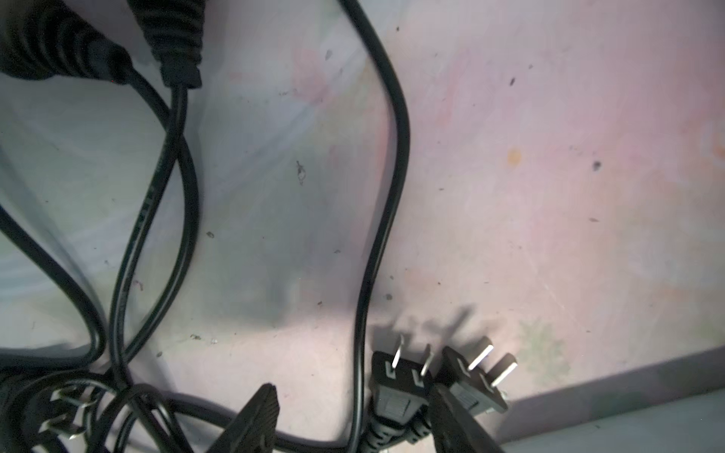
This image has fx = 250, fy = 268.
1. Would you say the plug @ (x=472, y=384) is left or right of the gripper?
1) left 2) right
2
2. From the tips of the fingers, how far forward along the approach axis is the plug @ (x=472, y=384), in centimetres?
0.9 cm
